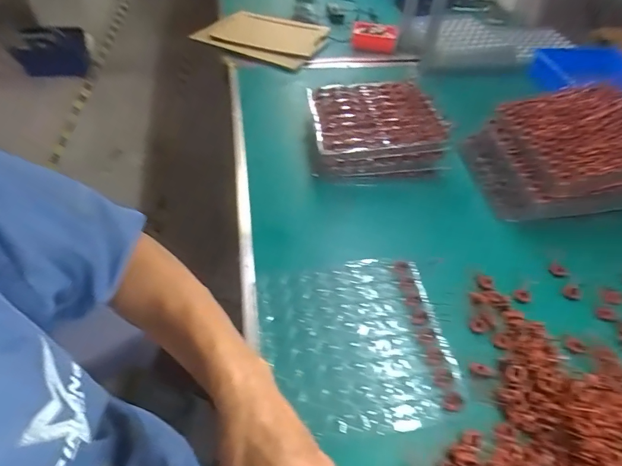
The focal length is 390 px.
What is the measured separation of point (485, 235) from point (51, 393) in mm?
759

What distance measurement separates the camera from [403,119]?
875 mm

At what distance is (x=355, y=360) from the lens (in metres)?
0.59

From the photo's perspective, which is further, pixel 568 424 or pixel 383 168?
pixel 383 168

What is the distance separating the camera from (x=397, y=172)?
855 millimetres

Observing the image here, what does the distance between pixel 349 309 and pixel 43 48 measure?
2.46 metres

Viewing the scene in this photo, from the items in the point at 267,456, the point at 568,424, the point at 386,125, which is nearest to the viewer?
the point at 267,456

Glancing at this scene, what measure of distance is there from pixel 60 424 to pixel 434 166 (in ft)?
2.67

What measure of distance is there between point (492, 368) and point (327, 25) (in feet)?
3.90

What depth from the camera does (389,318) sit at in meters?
0.64

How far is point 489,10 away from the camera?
5.890ft

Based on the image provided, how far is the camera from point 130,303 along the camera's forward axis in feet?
1.14

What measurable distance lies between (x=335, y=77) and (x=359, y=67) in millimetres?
89

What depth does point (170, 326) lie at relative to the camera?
327 mm

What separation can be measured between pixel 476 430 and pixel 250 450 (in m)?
0.40

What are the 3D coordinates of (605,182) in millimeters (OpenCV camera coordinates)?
(566, -96, 724)

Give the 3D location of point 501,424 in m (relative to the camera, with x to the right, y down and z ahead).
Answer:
(0.266, 0.266, 0.530)

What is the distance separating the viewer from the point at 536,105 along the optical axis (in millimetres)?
861

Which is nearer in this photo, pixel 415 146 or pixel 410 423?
pixel 410 423

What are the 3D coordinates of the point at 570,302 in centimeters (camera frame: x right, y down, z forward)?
(47.1, 12.5, 68.6)

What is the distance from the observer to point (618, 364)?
60.1 cm

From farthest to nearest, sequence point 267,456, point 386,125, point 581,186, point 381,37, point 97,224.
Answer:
point 381,37 → point 386,125 → point 581,186 → point 97,224 → point 267,456

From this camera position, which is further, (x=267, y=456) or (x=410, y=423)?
(x=410, y=423)
